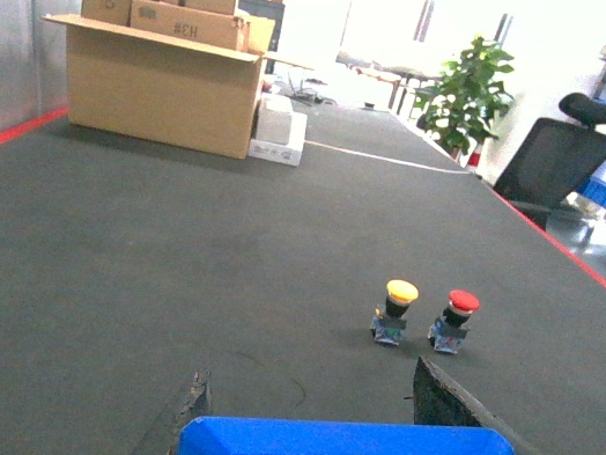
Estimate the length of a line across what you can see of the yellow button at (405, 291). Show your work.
Actual span ~ 3.8 cm
Edge pixels: (388, 291), (418, 291)
Apparent span = 418 - 388 = 30 px
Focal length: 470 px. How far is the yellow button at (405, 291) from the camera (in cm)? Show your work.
Depth = focal length * actual span / apparent span = 470 * 3.8 / 30 = 59.5 cm
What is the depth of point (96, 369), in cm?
47.1
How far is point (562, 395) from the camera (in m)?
0.580
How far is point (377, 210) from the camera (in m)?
1.064
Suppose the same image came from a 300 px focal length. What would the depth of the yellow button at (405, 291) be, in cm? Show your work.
Depth = focal length * actual span / apparent span = 300 * 3.8 / 30 = 38.0 cm
